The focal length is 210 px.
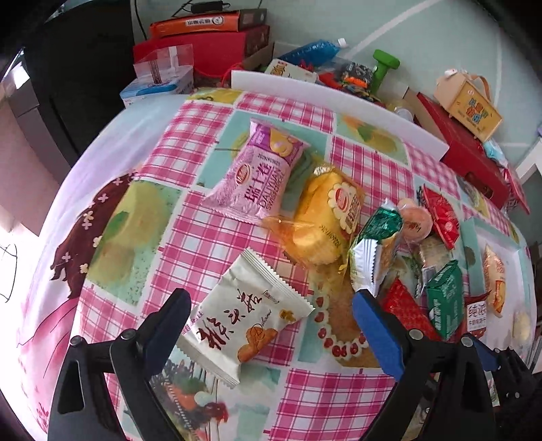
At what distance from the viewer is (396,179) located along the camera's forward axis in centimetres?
22.1

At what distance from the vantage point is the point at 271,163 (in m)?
0.163

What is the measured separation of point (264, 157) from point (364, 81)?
0.445 metres

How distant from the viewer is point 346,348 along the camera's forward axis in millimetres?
141

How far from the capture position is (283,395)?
12.2 centimetres

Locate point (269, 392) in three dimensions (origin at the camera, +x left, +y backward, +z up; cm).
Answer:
(0.1, -12.2, -11.8)

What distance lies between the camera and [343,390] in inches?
4.90

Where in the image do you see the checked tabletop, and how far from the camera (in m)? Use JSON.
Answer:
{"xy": [210, 244], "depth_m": 0.166}

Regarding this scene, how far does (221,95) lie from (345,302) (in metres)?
0.282

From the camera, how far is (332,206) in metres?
0.133

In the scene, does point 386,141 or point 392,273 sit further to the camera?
point 386,141

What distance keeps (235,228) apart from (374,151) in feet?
0.653

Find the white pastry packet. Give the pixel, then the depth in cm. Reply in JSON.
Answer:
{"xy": [244, 315], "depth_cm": 12.9}

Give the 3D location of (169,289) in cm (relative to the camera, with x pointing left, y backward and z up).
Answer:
(8.0, -14.8, -4.4)

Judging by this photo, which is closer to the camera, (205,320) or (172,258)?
(205,320)

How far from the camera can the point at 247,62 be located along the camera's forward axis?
298 mm

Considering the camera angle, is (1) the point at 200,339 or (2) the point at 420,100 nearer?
(1) the point at 200,339

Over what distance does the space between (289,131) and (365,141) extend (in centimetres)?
10.3

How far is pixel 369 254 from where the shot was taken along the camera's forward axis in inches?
4.67
